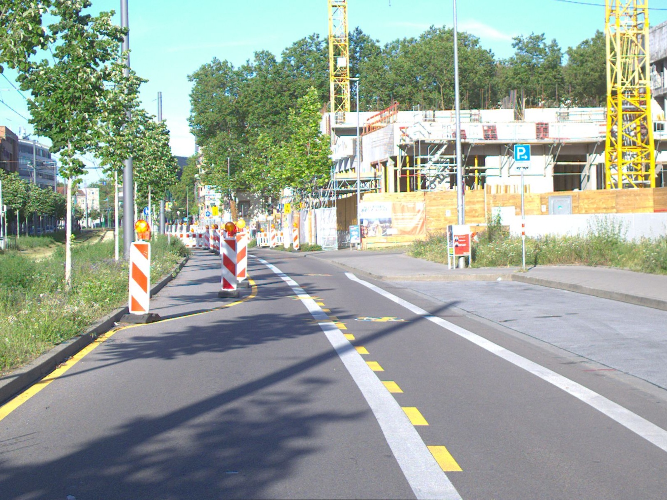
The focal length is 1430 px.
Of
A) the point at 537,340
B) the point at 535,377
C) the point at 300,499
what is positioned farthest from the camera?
the point at 537,340

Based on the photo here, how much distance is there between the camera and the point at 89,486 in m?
8.17

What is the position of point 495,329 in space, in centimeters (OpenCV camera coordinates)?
(234, 114, 2058)

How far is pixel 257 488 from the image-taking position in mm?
8188

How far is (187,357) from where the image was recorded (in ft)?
51.9

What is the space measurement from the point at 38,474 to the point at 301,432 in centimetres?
237

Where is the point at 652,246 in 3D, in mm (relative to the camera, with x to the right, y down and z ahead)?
(7974, -91, 35776)

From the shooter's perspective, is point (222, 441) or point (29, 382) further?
point (29, 382)

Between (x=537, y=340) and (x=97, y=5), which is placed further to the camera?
(x=97, y=5)

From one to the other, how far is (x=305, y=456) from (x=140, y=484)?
55.8 inches

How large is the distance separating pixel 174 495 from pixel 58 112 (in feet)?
67.3

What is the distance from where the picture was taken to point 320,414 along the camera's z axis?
11178 millimetres

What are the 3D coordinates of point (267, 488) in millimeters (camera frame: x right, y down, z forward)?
(-378, 1353, 8169)

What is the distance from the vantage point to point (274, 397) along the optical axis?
12321mm

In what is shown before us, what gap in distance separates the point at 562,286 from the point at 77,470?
23352 millimetres

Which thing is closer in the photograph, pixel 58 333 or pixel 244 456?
pixel 244 456

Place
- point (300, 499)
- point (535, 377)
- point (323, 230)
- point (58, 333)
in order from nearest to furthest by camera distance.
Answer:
point (300, 499) < point (535, 377) < point (58, 333) < point (323, 230)

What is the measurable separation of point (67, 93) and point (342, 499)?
20.6 meters

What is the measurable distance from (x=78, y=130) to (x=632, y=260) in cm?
1546

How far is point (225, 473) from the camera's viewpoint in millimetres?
8648

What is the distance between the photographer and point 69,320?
1681 centimetres

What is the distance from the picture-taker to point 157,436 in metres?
9.99

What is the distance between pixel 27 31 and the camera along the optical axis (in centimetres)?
1776
